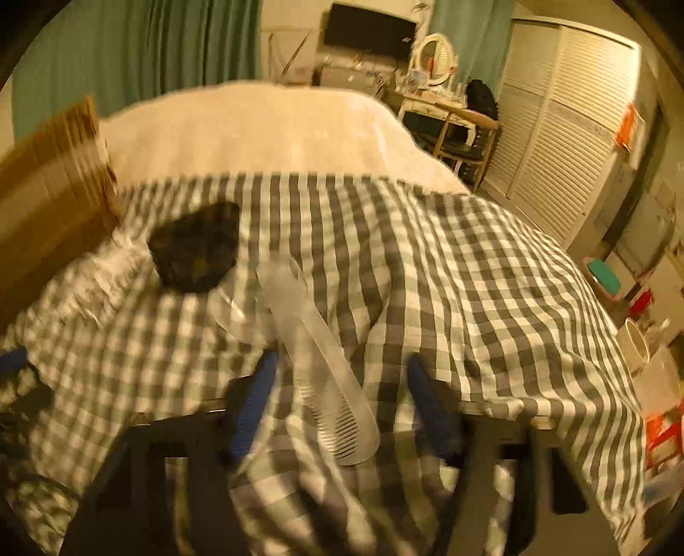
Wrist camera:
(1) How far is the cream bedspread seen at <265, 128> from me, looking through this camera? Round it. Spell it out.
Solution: Thirty-three centimetres
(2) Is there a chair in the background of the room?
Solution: Yes, a chair is visible in the background.
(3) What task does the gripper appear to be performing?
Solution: The gripper appears to be approaching a pale, translucent comb-like object in order to pick it up.
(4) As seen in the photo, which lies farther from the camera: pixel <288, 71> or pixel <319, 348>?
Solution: Pixel <288, 71>
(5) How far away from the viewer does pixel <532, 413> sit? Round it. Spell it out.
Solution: Ten centimetres
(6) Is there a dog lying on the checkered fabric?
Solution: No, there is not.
